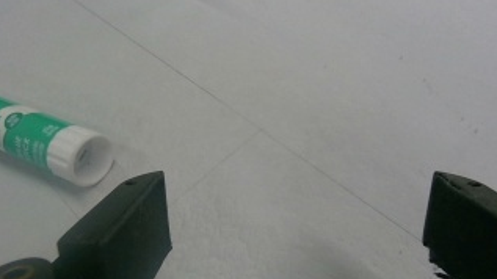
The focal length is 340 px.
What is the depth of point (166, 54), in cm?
21.8
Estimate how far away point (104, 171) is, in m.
0.165
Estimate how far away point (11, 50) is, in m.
0.226
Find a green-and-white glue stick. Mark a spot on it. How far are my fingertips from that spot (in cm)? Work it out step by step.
Where the fingertips would meet: pixel (292, 192), depth ~ 11.2 cm
Green-and-white glue stick: pixel (57, 144), depth ~ 14.7 cm
Ahead = object depth - fingertip depth = 14.7 - 11.2 = 3.5 cm
Right of the fingertips ~ -9.9 cm
Down from the fingertips ~ -1.8 cm
Distance = sqrt(ahead**2 + right**2 + down**2) = sqrt(3.5**2 + (-9.9)**2 + (-1.8)**2) = 10.7 cm
